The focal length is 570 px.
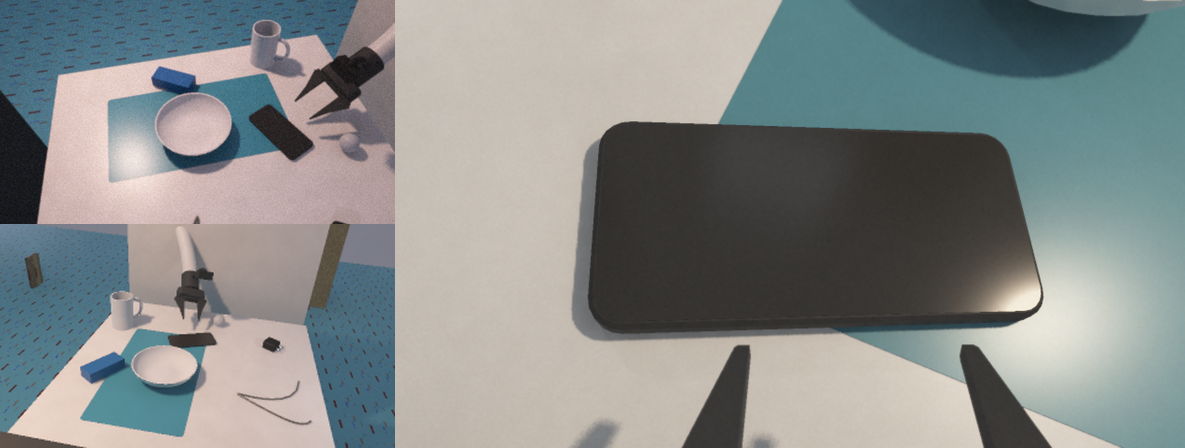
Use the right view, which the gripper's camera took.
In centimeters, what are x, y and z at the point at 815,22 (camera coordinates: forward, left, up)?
(22.8, -1.1, 8.0)

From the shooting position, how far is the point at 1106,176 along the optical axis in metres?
0.220

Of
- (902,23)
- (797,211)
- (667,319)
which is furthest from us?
(902,23)

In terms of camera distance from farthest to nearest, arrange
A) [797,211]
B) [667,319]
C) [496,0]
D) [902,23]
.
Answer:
[902,23], [496,0], [797,211], [667,319]

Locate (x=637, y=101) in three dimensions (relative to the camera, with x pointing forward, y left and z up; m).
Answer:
(0.200, 0.054, 0.043)

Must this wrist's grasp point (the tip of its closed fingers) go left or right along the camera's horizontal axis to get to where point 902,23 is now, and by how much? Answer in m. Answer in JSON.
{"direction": "right", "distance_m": 0.032}

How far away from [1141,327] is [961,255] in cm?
7.0

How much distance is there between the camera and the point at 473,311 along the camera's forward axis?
16.3cm

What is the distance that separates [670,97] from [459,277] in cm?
8.9

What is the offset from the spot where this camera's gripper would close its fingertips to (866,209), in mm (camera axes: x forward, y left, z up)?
(60, -11, 33)

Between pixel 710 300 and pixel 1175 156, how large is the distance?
19.7 centimetres

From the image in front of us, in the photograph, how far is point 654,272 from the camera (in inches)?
6.60

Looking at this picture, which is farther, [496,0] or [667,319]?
[496,0]

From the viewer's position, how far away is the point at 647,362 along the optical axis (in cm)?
16.6

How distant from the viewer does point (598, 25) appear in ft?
0.689

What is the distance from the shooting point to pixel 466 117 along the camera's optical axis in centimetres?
18.7

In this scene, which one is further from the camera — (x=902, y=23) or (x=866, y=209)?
(x=902, y=23)

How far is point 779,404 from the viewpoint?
0.167m

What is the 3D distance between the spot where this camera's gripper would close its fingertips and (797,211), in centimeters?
6.5

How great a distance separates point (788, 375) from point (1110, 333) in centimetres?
11.2

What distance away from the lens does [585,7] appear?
8.36 inches

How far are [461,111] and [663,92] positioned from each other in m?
0.065

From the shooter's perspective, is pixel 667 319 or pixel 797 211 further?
pixel 797 211

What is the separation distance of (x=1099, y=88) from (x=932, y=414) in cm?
15.7

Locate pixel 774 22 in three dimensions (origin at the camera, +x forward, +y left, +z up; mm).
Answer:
(224, 6, 79)

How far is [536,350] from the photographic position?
0.162 meters
